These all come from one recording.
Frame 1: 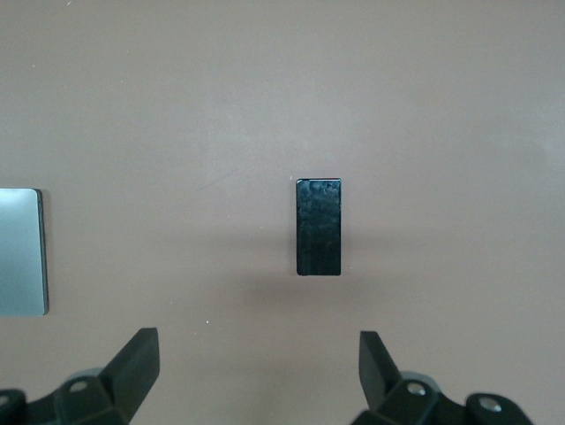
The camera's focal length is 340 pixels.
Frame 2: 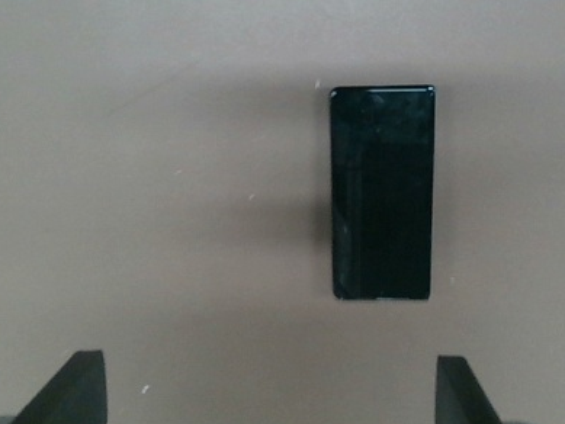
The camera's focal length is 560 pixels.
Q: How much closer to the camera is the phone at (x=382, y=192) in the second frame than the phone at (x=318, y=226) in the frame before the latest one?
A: 6.5 inches.
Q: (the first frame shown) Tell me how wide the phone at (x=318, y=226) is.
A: 2.8 inches.
